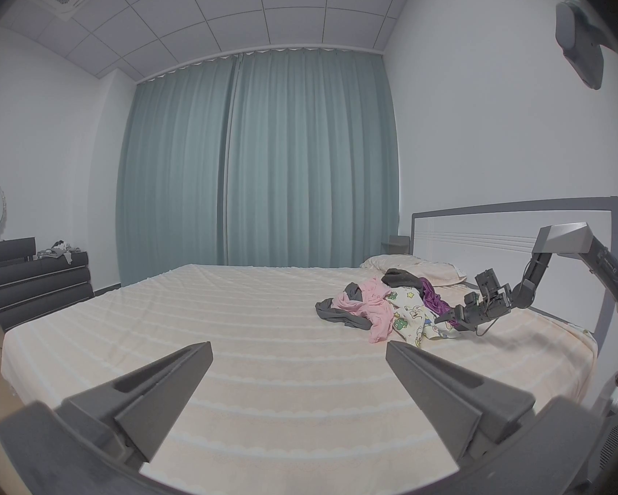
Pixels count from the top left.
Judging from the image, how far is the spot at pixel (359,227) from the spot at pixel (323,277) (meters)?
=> Straight line: 0.86m.
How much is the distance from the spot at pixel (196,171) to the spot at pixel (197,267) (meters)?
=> I'd say 1.02m.
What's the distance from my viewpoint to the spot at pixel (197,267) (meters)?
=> Somewhere near 1.38m.
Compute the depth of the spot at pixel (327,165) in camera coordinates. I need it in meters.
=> The spot at pixel (327,165) sits about 1.72m away.
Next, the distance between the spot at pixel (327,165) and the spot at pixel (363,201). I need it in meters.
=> roughly 0.49m
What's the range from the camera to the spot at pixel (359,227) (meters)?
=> 1.83m from the camera.
